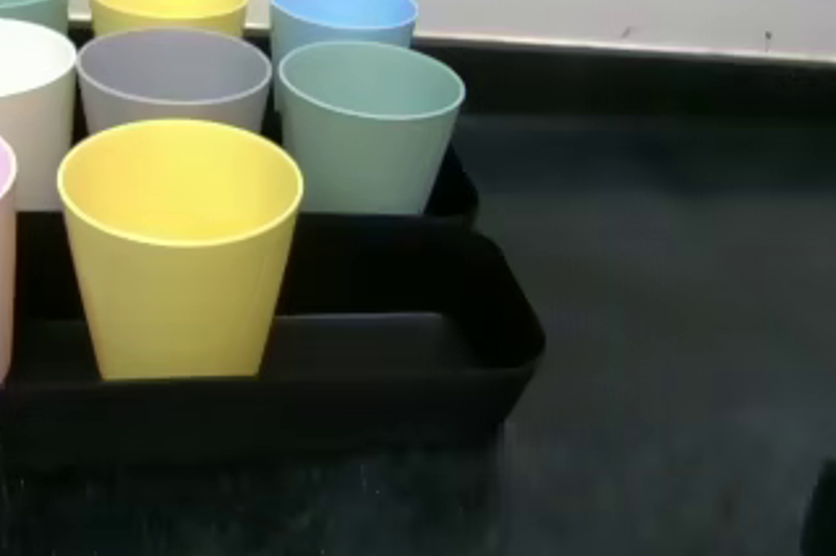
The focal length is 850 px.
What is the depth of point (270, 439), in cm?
27.9
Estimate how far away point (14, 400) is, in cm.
24.8
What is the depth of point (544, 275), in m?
0.393
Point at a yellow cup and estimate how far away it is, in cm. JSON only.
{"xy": [178, 186], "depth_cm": 28.8}
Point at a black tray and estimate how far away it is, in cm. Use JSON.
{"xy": [406, 340], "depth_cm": 34.0}
